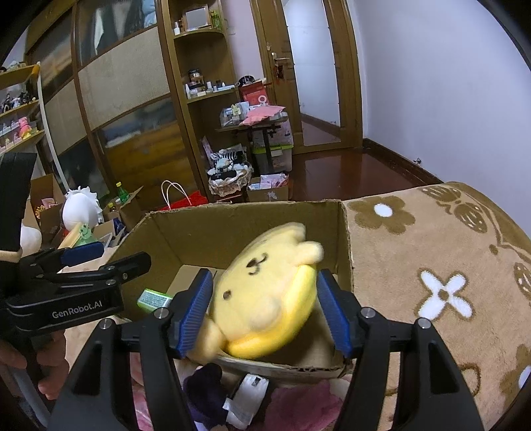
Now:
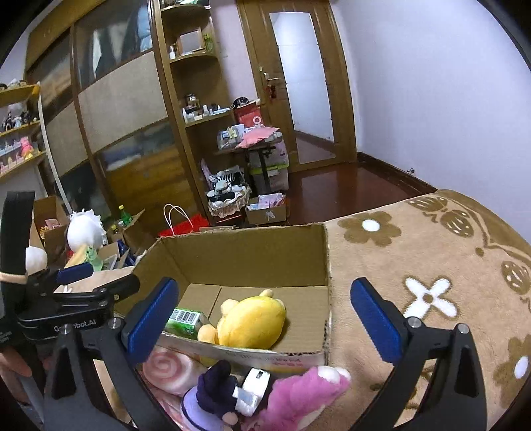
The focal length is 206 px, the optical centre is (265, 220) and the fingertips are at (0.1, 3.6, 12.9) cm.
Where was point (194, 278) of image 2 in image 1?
[187, 259]
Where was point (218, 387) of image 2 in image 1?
[205, 396]
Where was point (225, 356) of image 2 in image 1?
[215, 361]
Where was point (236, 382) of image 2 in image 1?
[228, 393]
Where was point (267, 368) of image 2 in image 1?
[266, 375]
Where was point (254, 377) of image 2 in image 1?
[249, 384]
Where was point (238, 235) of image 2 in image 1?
[237, 211]
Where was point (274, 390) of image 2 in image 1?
[273, 402]
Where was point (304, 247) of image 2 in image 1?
[316, 227]
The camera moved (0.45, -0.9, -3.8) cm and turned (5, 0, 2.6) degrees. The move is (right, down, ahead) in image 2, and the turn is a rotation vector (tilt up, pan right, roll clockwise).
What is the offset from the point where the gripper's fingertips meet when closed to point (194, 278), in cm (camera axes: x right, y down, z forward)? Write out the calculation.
In image 1: (187, 259)
Lens distortion: small
With the camera's turn undone = (187, 259) rotated by (-5, 0, -2.6) degrees = (188, 282)
Shift in x = 188 - 194 = -6 px, too small to triangulate
Depth by eye: about 32.4 cm
Right of the camera: about -12.0 cm
Down from the camera: about 9.9 cm
From the fingertips = (right, down, depth) - fingertips = (-12.0, 9.9, 32.4) - (0.1, 3.6, 12.9) = (-12.1, 6.3, 19.5) cm
Between the fingers? no
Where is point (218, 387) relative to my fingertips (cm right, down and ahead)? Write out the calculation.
In image 1: (205, 396)
Lens distortion: too large to triangulate
Depth by eye: about 12.0 cm
Right of the camera: about -3.8 cm
Down from the camera: about 13.4 cm
From the fingertips = (right, down, depth) - fingertips = (-3.8, 13.4, 12.0) - (0.1, 3.6, 12.9) = (-3.9, 9.8, -0.9) cm
Between the fingers? no
